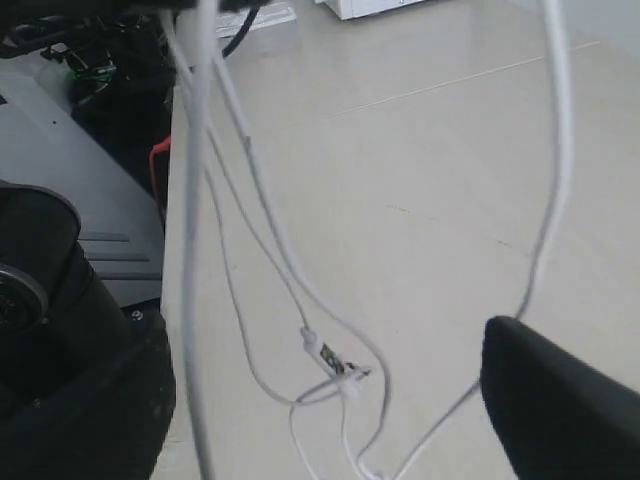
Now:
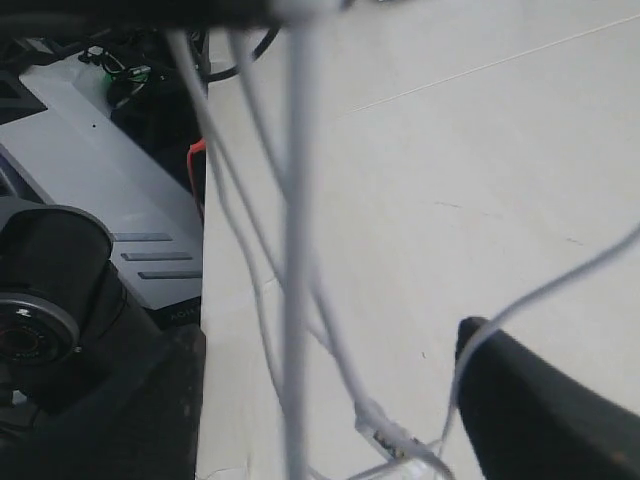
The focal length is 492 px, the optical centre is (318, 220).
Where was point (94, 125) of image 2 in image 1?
[54, 121]
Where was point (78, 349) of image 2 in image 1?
[45, 320]
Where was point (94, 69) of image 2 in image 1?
[56, 66]
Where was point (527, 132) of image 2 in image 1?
[470, 146]
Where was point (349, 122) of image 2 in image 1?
[310, 129]
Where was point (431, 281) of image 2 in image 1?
[378, 274]
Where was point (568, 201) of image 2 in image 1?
[501, 207]
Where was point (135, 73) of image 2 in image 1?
[100, 72]
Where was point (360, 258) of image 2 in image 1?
[315, 252]
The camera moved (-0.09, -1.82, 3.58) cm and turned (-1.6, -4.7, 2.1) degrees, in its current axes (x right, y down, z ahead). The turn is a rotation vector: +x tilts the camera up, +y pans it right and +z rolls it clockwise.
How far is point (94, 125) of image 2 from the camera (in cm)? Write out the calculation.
In image 1: (54, 121)
Lens distortion: small
Corrected for the turn = (54, 121) rotated by (1.6, 4.7, -2.1) degrees = (99, 120)
Parallax in x = 99 - 94 = 5 px, too small to triangulate
Estimated depth: about 115.6 cm
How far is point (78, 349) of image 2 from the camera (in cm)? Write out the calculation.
In image 1: (45, 320)
Lens distortion: small
Corrected for the turn = (45, 320) rotated by (1.6, 4.7, -2.1) degrees = (100, 311)
Parallax in y = 311 - 349 = -38 px
Pixels from centre = 311 - 220 = 91 px
Depth = (focal length * move down - pixels from centre * move ahead) / parallax = (492 * (-1.82) - 91 * 3.58) / (-38) = (-895.44 - 325.78) / (-38) = -1221.22 / (-38) = 32.1 cm
